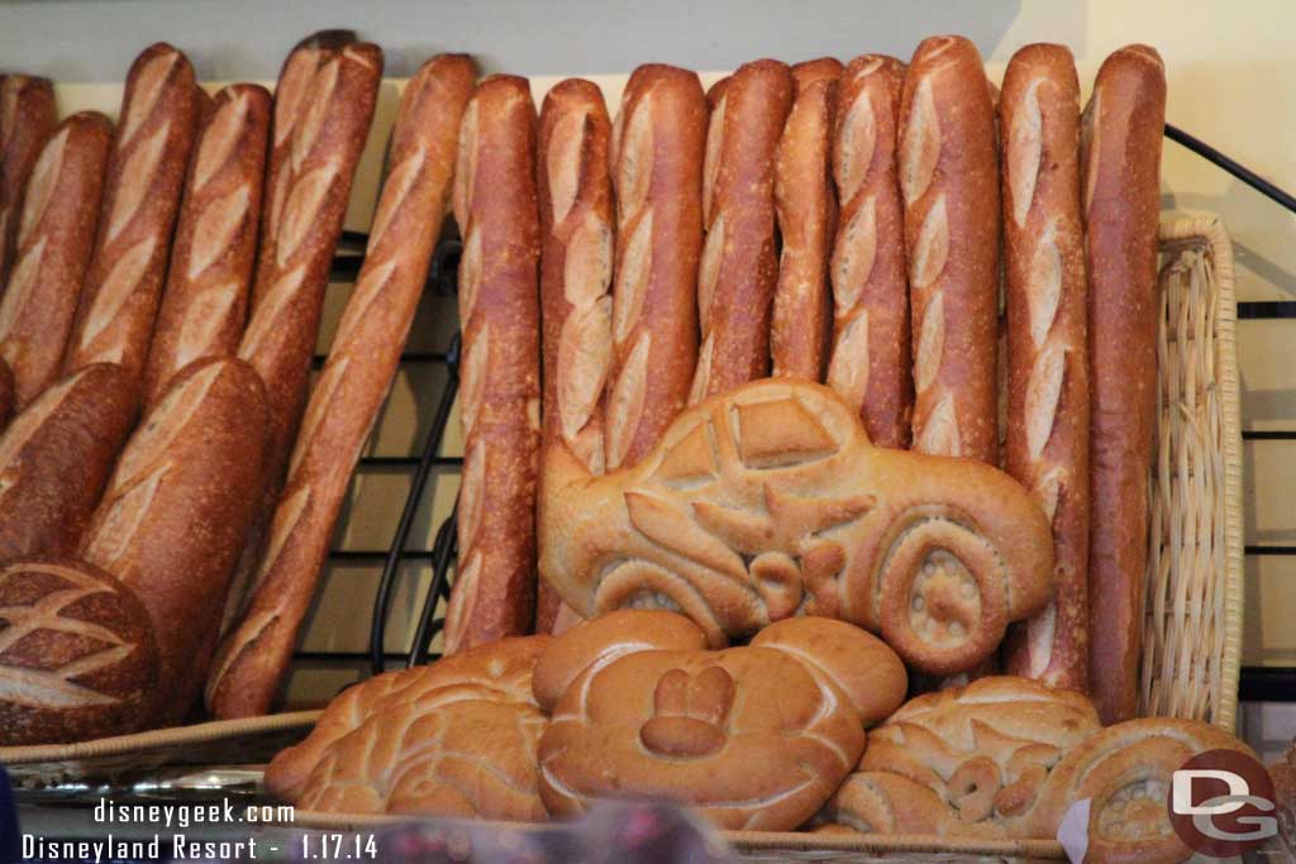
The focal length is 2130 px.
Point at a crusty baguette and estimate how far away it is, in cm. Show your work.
Location: (1123, 357)
Endpoints: (1113, 719), (1133, 46)
Span in pixels = sqrt((1133 - 1113)^2 + (719 - 46)^2) = 673 px
True span ≈ 51.1 cm
Depth = focal length * true span / span in pixels = 2130 * 51.1 / 673 = 161.7 cm
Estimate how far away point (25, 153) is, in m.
2.043
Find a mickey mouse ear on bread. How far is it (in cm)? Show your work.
Location: (609, 647)
Endpoints: (532, 678), (687, 617)
Span in pixels = sqrt((687 - 532)^2 + (678 - 617)^2) = 167 px
True span ≈ 11.4 cm
Depth = focal length * true span / span in pixels = 2130 * 11.4 / 167 = 145.4 cm
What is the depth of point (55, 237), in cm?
194.7
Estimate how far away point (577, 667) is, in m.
1.438
